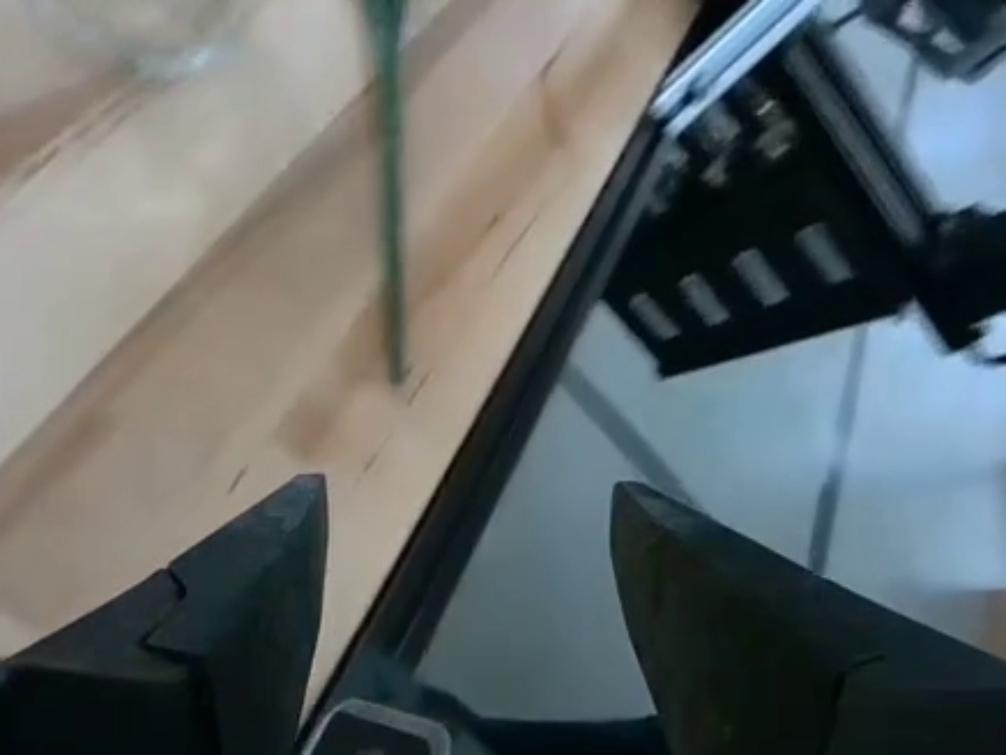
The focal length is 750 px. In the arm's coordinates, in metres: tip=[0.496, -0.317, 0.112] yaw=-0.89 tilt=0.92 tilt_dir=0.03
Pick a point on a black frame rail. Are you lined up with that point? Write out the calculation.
Black frame rail: pixel (546, 362)
Spot straight below the gripper: (211, 569)
Gap right in the picture ≈ 0.115 m
Gap up in the picture ≈ 0.080 m
Picture right, in the arm's axes = (cos(yaw), sin(yaw)) = (cos(-0.89), sin(-0.89)) = (0.629, -0.777)
Picture up, in the arm's axes = (-sin(yaw), cos(yaw)) = (0.777, 0.629)
Move = gap right · picture right + gap up · picture up = 0.115 · (0.629, -0.777) + 0.080 · (0.777, 0.629) = (0.134, -0.039) m
Goal = tip + move = (0.496, -0.317) + (0.134, -0.039) = (0.630, -0.356) m
Distance to move = √(0.134² + (-0.039)²) = 0.140 m
Lined up (within 0.02 m)? 0.140 ≥ 0.02, so no
